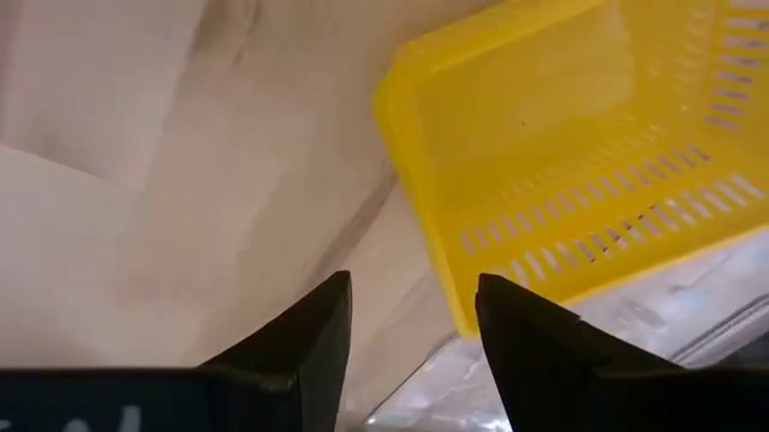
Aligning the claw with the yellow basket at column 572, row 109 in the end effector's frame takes 71 millimetres to the right and 41 millimetres up.
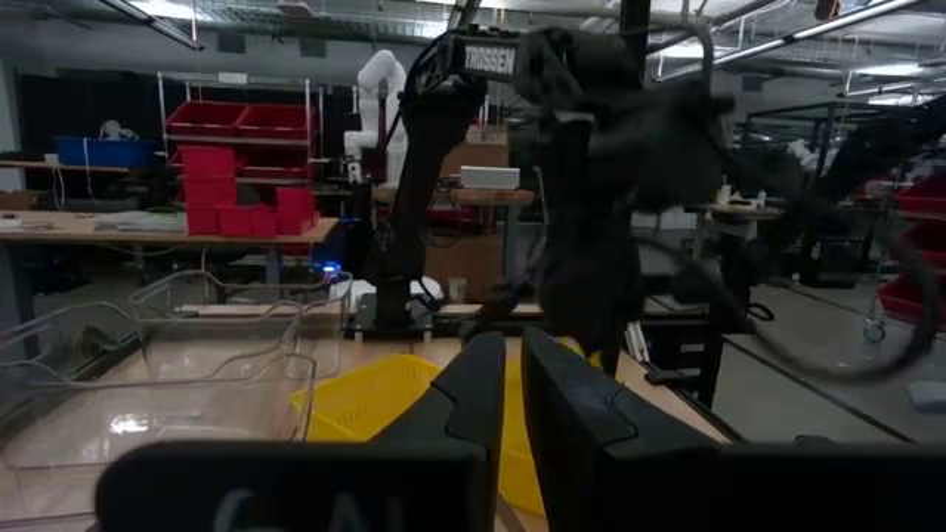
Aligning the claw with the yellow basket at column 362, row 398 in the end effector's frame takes 126 millimetres to the left and 232 millimetres down.
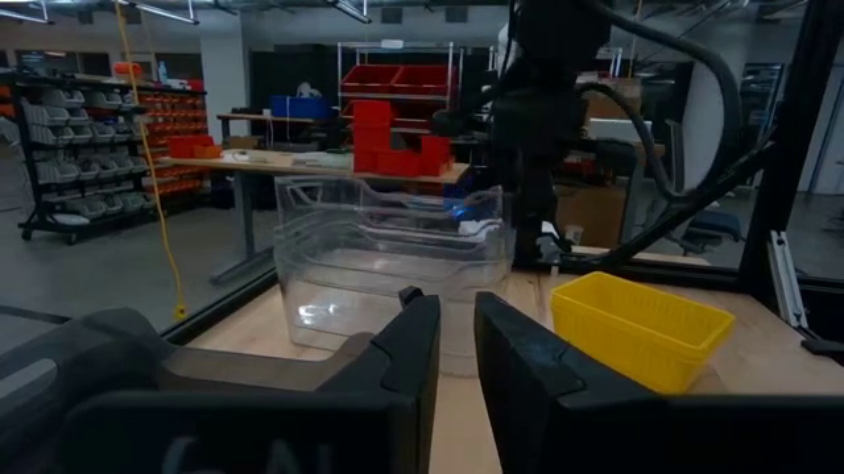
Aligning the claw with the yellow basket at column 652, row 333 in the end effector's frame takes 199 millimetres to the right and 160 millimetres down.
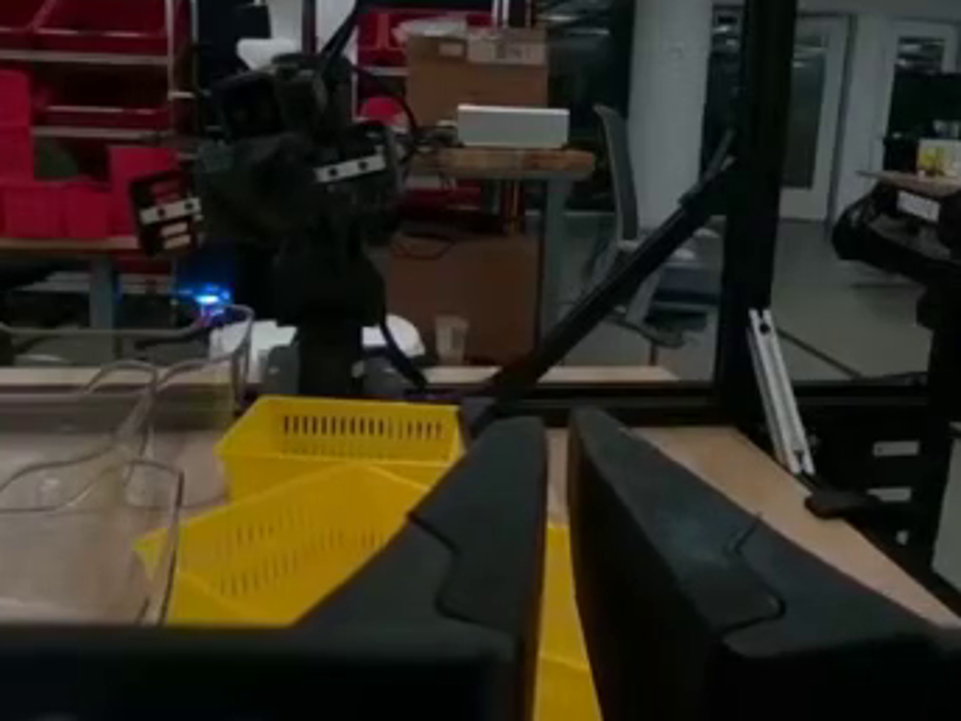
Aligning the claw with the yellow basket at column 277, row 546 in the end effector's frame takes 125 millimetres to the left and 236 millimetres down.
